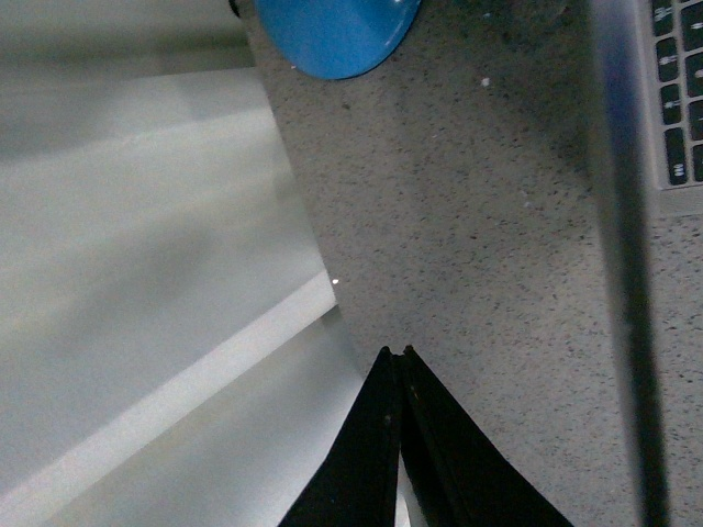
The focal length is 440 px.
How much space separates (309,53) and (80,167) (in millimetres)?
159

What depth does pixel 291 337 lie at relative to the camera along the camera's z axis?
1.234 ft

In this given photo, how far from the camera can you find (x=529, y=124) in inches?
9.38

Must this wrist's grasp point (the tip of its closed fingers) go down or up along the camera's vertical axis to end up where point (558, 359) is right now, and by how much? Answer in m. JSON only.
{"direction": "down", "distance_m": 0.038}

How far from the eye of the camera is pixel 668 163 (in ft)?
0.667

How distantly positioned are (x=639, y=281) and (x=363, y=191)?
0.613 ft

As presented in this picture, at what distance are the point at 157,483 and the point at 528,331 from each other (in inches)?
10.53

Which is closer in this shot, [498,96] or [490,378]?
[498,96]

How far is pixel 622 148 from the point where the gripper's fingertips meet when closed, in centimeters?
18.5

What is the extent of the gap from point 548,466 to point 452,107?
0.270 meters

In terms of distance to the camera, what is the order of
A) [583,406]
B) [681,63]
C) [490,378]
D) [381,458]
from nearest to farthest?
1. [381,458]
2. [681,63]
3. [583,406]
4. [490,378]

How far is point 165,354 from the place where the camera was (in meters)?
0.284

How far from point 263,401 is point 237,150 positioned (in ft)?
0.670

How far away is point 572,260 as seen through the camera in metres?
0.254

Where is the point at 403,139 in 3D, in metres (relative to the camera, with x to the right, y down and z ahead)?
(0.035, -0.086, 0.291)

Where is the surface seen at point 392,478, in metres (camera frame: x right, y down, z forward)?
(0.006, 0.030, 0.063)

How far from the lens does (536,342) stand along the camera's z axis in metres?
0.291

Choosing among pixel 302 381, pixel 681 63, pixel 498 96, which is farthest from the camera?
pixel 302 381

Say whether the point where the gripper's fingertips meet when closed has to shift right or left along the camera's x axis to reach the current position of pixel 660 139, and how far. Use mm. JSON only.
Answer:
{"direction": "right", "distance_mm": 135}

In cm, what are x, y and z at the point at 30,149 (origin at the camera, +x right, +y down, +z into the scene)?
(-16.9, -6.3, 22.9)

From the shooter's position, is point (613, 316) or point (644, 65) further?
point (613, 316)

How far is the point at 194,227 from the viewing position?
13.29 inches

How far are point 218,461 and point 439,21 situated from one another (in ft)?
1.088

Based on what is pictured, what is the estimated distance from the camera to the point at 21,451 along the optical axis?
21.9 cm

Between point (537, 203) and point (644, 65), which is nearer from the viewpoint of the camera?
point (644, 65)

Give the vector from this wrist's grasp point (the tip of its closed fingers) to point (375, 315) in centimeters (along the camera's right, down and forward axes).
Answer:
(1.2, 1.8, 27.7)

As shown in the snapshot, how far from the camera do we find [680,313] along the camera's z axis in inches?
9.08
